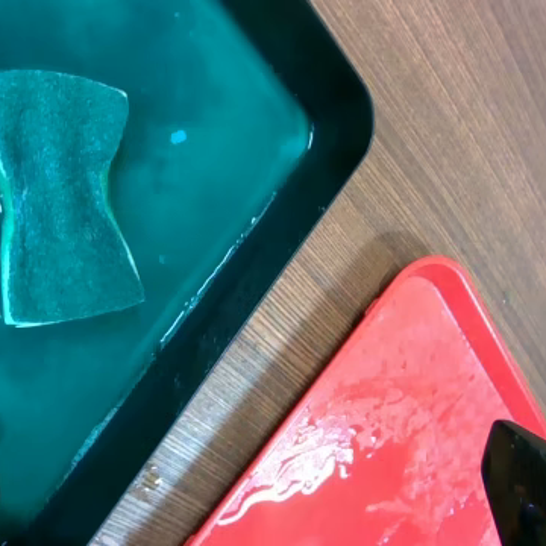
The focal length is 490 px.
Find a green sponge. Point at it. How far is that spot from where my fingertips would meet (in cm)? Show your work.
Where the fingertips would meet: pixel (234, 449), depth ≈ 9.5 cm
Green sponge: pixel (47, 116), depth ≈ 17.1 cm
Forward = object depth - fingertip depth = 17.1 - 9.5 = 7.6 cm
Right of the fingertips ≈ -6.6 cm
Down from the fingertips ≈ -8.9 cm
Straight-line distance = sqrt(forward^2 + right^2 + down^2) = sqrt(7.6^2 + (-6.6)^2 + (-8.9)^2) = 13.4 cm
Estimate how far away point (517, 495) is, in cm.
8.4
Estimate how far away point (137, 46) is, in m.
0.212
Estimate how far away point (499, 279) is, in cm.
36.9
